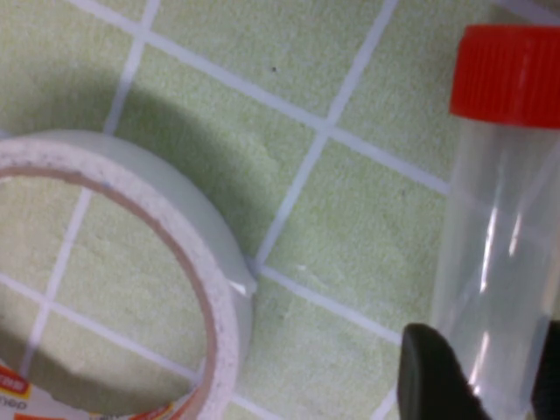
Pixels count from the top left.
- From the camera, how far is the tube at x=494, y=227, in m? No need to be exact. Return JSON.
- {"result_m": 0.13}
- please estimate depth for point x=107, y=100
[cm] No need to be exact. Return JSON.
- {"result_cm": 14}
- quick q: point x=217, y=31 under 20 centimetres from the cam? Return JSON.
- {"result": true}
